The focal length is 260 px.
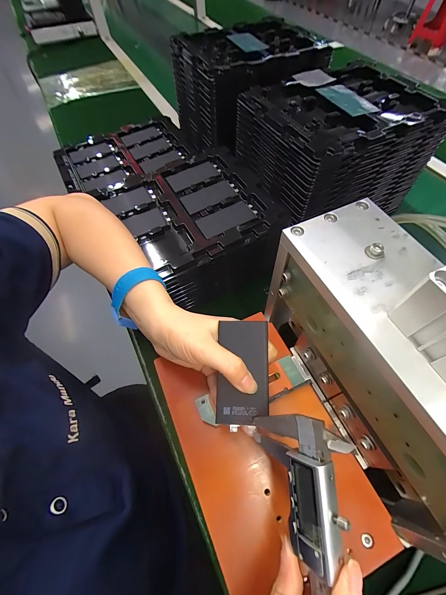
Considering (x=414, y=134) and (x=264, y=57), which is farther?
(x=264, y=57)

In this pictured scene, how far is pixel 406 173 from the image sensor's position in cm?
45.6

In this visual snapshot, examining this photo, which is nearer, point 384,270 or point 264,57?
point 384,270

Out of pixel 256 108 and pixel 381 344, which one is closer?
pixel 381 344

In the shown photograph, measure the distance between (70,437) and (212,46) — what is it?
730 millimetres

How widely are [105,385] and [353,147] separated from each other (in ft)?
1.933

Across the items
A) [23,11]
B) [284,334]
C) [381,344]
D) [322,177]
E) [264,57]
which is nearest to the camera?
[381,344]

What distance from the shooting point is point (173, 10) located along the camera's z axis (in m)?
1.502

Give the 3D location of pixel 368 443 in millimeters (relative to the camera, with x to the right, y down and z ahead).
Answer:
(117, 117, 210)

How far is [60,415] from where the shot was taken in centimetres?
22.8

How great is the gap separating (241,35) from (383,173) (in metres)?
0.441

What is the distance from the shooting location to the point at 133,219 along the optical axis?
398 millimetres

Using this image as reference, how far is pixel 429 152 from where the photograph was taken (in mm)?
432

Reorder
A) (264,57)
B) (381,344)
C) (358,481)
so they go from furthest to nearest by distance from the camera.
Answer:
(264,57), (358,481), (381,344)

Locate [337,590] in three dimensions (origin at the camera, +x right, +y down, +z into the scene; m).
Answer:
(0.062, 0.157, 0.141)

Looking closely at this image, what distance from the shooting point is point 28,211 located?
0.295 meters

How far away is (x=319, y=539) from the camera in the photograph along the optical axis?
0.150m

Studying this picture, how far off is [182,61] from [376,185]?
0.477 metres

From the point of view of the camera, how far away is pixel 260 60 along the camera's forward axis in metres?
0.483

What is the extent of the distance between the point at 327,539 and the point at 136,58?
189.0cm

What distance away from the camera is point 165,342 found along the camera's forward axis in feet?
0.781

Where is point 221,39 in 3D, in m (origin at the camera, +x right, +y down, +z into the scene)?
(-0.003, -0.536, 0.546)

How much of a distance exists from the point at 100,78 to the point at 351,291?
1.220 m
